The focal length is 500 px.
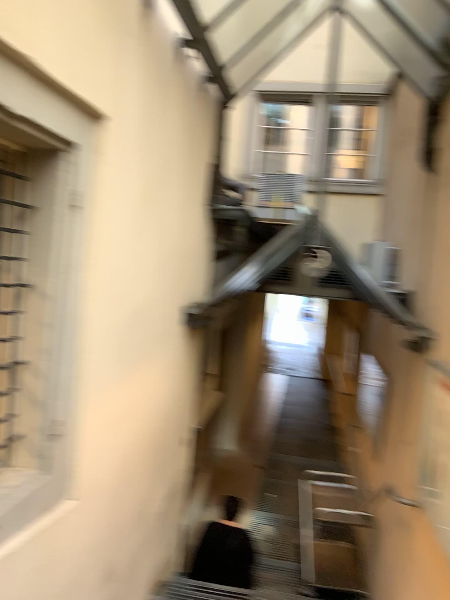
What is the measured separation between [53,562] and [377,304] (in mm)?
3077

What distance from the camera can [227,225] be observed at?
447cm

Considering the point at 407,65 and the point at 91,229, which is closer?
the point at 91,229

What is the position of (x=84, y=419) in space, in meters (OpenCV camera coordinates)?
(-0.68, 0.58, 2.40)

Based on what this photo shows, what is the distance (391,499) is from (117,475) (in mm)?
1905

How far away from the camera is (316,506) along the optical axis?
449cm

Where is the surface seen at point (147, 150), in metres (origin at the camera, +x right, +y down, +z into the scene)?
(-0.44, -0.83, 2.80)

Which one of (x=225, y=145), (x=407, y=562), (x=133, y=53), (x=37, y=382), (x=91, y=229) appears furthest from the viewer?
(x=225, y=145)

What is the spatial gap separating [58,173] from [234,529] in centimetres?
326

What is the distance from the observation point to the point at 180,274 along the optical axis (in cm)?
374

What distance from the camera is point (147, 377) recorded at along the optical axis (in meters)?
3.25

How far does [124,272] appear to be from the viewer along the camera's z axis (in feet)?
8.73

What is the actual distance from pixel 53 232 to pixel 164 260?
131 cm

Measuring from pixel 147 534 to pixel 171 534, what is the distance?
1.65ft

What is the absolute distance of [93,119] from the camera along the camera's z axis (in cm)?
216

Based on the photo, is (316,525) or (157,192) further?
(316,525)

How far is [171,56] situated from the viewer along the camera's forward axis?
3.04 m

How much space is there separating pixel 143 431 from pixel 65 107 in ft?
6.80

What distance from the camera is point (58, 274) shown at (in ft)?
6.89

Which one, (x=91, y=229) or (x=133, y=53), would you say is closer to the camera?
(x=91, y=229)

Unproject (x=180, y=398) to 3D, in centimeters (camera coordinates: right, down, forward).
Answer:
(-37, 82, 408)

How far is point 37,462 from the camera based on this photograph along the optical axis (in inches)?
84.0

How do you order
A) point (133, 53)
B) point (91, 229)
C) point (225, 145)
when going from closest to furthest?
point (91, 229) < point (133, 53) < point (225, 145)
